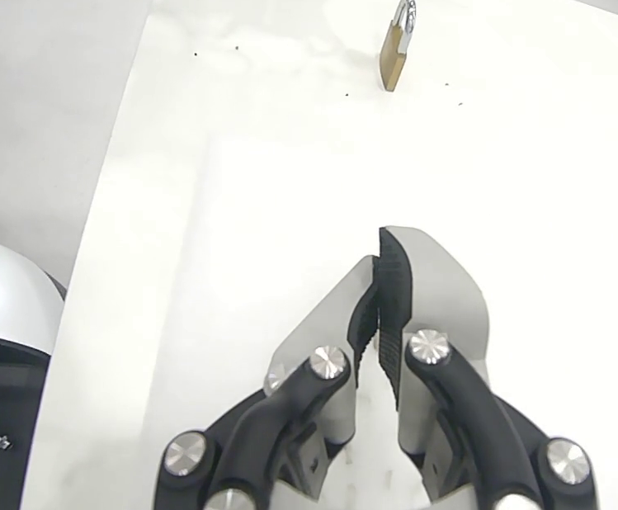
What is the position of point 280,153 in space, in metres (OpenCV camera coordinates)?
(-0.017, -0.072, 0.277)

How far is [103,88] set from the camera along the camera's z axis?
115.8cm

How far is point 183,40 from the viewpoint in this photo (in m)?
0.311

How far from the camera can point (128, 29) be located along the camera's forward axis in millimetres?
1270

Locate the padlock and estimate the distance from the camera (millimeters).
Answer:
(398, 47), 294 millimeters

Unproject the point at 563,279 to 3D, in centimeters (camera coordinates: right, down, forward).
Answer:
(18.6, 1.7, 26.4)

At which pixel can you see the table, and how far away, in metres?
[568,210], 0.293 metres

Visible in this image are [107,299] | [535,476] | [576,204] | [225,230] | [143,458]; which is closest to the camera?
[535,476]

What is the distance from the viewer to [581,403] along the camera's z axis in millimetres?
227

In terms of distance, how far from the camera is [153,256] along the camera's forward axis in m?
0.234

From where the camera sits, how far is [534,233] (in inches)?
10.94

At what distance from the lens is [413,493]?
19.4 cm

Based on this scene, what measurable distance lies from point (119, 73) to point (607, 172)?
128.8 cm

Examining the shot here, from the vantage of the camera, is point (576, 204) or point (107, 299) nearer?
point (107, 299)

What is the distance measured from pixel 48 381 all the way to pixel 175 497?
0.168 meters

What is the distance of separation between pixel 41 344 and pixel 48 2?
1237 millimetres

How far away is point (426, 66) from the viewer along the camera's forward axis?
1.117 ft

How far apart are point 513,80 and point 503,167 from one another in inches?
4.53

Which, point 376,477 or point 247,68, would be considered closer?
point 376,477
